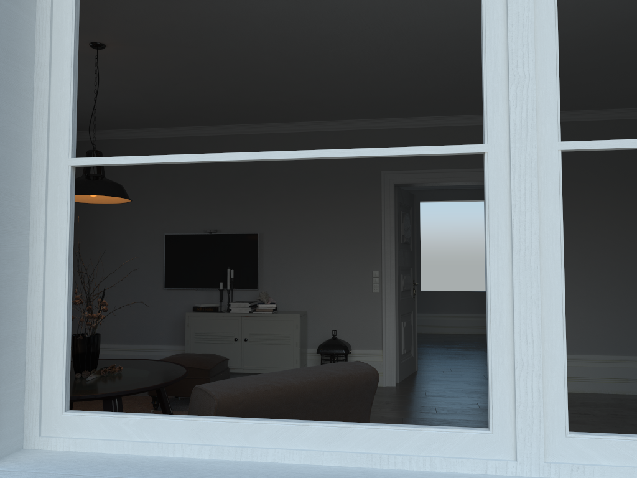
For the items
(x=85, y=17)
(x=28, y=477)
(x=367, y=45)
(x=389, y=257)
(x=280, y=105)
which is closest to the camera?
(x=28, y=477)

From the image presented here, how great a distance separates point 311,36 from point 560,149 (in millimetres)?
2817

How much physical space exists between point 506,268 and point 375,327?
460cm

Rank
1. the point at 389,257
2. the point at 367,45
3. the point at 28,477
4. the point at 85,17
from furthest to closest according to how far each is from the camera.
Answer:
1. the point at 389,257
2. the point at 367,45
3. the point at 85,17
4. the point at 28,477

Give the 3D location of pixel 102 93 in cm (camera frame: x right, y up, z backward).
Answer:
(-191, 125, -488)

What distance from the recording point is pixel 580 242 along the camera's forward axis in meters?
5.41

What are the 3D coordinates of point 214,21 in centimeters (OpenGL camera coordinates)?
(-65, 134, -345)

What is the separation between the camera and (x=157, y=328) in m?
6.04

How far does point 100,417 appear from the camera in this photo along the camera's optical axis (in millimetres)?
1285

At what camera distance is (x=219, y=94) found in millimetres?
4920

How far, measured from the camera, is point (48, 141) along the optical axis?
4.41ft

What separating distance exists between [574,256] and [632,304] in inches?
27.2

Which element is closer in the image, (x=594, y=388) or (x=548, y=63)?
(x=548, y=63)

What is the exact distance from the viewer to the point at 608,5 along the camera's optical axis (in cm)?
325

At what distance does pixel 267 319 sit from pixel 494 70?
4.38m

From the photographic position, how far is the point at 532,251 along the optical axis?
1.15 meters

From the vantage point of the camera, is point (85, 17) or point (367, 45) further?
point (367, 45)

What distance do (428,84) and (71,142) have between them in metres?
3.79

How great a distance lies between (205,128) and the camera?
19.8ft

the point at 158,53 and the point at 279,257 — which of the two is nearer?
the point at 158,53

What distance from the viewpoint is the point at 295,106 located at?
5.26 metres

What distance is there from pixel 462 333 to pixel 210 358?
6.42 m

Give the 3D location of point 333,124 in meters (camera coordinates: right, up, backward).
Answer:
(0.15, 1.17, -5.82)
